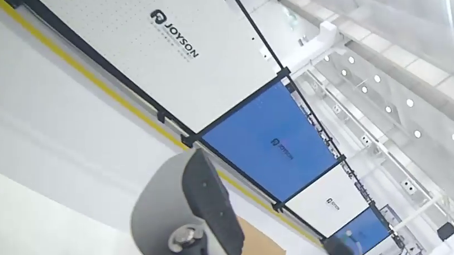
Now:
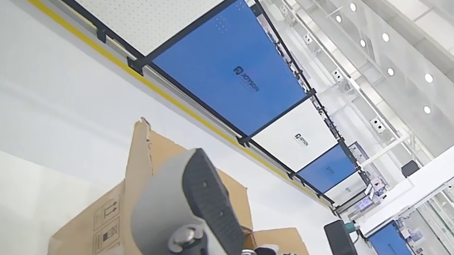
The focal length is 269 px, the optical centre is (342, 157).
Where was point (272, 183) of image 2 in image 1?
[305, 250]
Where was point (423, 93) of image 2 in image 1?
[452, 152]
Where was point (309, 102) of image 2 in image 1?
[339, 167]
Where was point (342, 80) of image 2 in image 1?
[370, 144]
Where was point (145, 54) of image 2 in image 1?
[196, 131]
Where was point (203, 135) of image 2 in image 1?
[242, 202]
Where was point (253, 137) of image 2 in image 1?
[287, 203]
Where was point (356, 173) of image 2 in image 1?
[389, 237]
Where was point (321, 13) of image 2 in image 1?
[348, 85]
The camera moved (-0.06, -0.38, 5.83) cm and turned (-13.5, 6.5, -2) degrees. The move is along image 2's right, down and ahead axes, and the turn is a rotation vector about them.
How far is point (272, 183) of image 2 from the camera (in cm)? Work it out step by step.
Match in image 1: (305, 250)
Lens distortion: small
Without the rotation = (305, 250) rotated by (13.5, -6.5, 2) degrees = (274, 183)
Parallax in x = 274 - 272 = 2 px, too small to triangulate
Estimated depth ≈ 365.6 cm
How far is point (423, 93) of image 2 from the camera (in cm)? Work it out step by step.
Match in image 1: (452, 152)
Lens distortion: small
Without the rotation = (452, 152) rotated by (13.5, -6.5, 2) degrees = (422, 92)
Parallax in x = 422 - 423 = -1 px, too small to triangulate
Estimated depth ≈ 1058.6 cm
